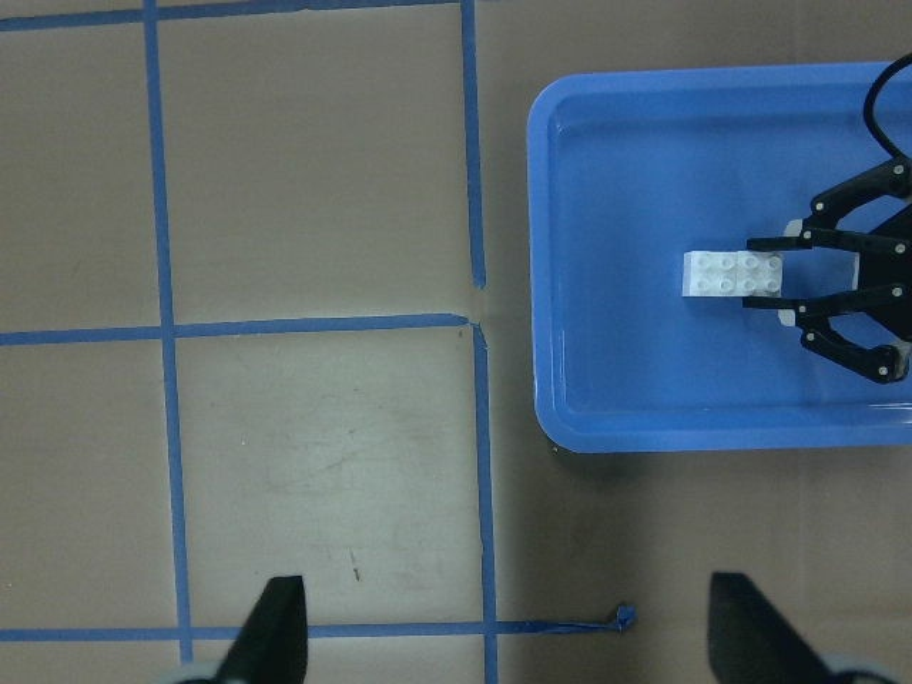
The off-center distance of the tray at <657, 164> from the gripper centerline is 134mm to the right.
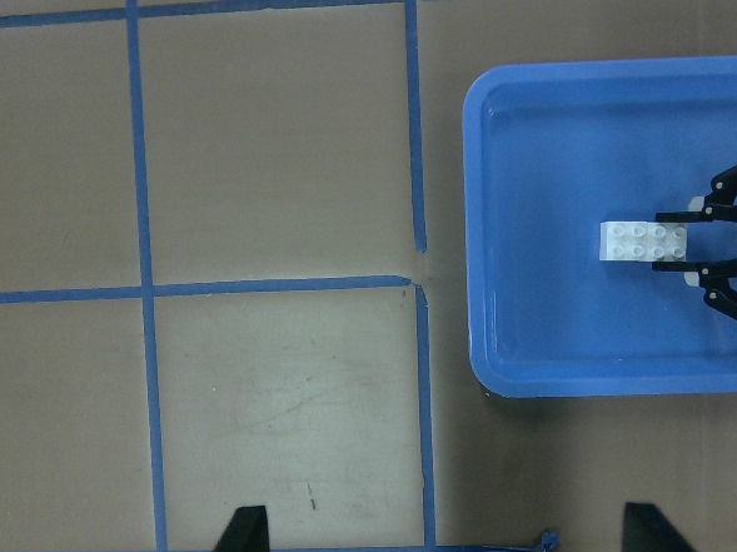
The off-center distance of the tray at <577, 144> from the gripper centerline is 134mm to the right.
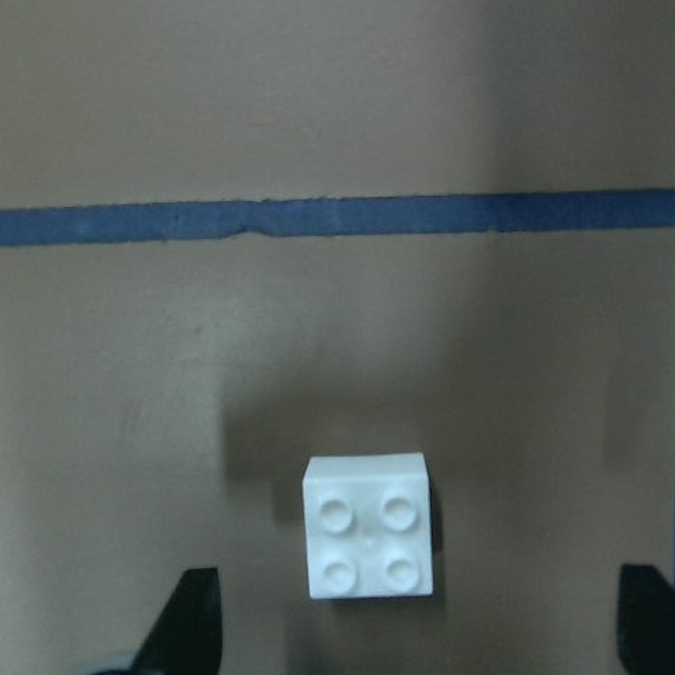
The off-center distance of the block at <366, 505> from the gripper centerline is 14mm to the left.
